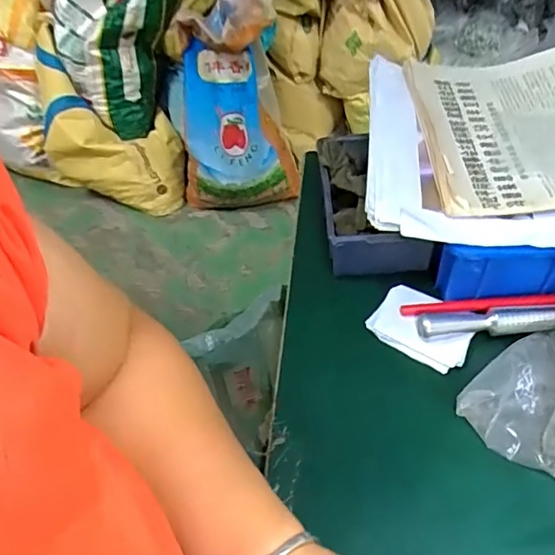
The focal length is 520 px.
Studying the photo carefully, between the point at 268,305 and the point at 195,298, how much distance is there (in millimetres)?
782

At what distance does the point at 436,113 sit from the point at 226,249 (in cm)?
118.3

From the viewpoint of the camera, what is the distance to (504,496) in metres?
0.33

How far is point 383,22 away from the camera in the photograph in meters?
1.37

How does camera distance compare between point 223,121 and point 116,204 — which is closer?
point 223,121

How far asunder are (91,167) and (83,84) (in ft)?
0.83

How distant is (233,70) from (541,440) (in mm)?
1370

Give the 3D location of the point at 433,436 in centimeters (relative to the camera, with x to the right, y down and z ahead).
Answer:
(11.9, 12.1, 36.9)

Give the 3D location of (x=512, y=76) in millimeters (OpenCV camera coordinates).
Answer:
(216, -180, 474)

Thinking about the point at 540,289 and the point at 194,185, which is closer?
the point at 540,289

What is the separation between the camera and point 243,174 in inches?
62.21

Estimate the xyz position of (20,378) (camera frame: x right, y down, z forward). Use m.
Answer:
(-0.079, 0.033, 0.170)

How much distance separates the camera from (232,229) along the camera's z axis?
5.443ft

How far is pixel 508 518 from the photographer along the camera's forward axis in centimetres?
31.8

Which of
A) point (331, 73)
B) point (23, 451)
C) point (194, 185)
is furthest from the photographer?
point (194, 185)

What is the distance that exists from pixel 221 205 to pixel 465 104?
129.3 centimetres

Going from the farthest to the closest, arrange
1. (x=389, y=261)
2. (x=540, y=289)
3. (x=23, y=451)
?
1. (x=389, y=261)
2. (x=540, y=289)
3. (x=23, y=451)

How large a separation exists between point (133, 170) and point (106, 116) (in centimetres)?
21.3

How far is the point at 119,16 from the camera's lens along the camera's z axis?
171.2cm

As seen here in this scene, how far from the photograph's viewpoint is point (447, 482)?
0.34m

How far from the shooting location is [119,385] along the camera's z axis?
0.28m

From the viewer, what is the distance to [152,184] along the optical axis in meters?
1.74
